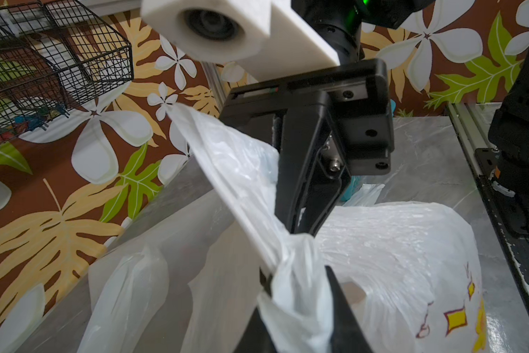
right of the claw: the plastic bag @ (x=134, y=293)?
No
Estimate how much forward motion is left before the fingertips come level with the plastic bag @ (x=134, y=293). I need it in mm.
Moving straight along its axis, the tool tip reaches the level of the plastic bag @ (x=134, y=293) after 87 mm.
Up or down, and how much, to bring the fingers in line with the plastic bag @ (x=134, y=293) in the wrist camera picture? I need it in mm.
Seen from the wrist camera, the plastic bag @ (x=134, y=293) sits off the gripper axis vertically, at 142 mm down.
